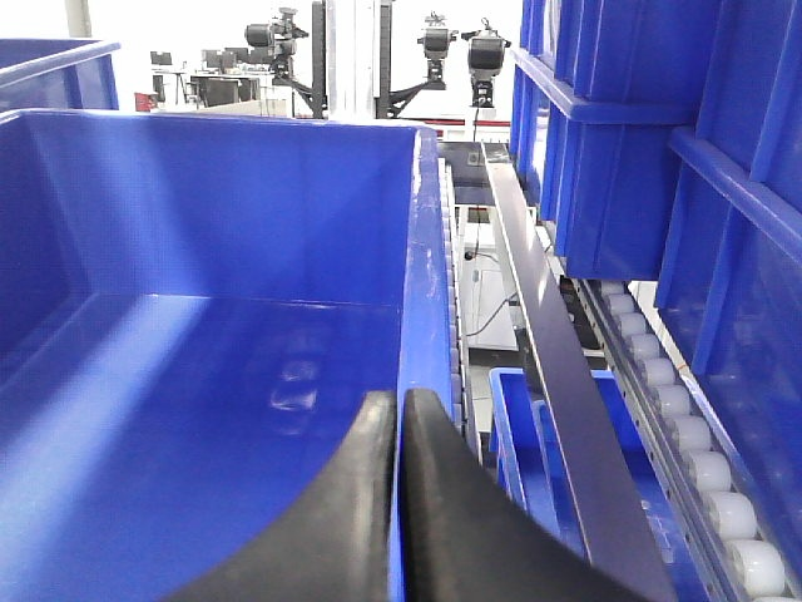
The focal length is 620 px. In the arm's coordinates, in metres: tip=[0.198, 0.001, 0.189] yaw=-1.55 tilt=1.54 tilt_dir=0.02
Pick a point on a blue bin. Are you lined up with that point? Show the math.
Blue bin: pixel (427, 327)
Spot straight below the gripper: below the image
Error right in the image: about 0.012 m
Error up in the image: about 0.114 m
Image right, in the arm's axes = (cos(yaw), sin(yaw)) = (cos(-1.55), sin(-1.55)) = (0.021, -1.000)
Image up, in the arm's axes = (-sin(yaw), cos(yaw)) = (1.000, 0.021)
Move = error right * image right + error up * image up = 0.012 * (0.021, -1.000) + 0.114 * (1.000, 0.021) = (0.114, -0.010) m
Target = tip + move = (0.198, 0.001) + (0.114, -0.010) = (0.312, -0.009) m
Distance to move = sqrt(0.114^2 + (-0.010)^2) = 0.114 m
Lined up (within 0.02 m)? 0.114 >= 0.02, so no
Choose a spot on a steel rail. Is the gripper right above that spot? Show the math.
Steel rail: pixel (540, 339)
Spot straight below the gripper: below the image
Error right in the image: about 0.116 m
Error up in the image: about 0.332 m
Image right, in the arm's axes = (cos(yaw), sin(yaw)) = (cos(-1.55), sin(-1.55)) = (0.021, -1.000)
Image up, in the arm's axes = (-sin(yaw), cos(yaw)) = (1.000, 0.021)
Move = error right * image right + error up * image up = 0.116 * (0.021, -1.000) + 0.332 * (1.000, 0.021) = (0.334, -0.109) m
Target = tip + move = (0.198, 0.001) + (0.334, -0.109) = (0.532, -0.108) m
Distance to move = sqrt(0.334^2 + (-0.109)^2) = 0.351 m
Lined up (within 0.02 m)? 0.351 >= 0.02, so no
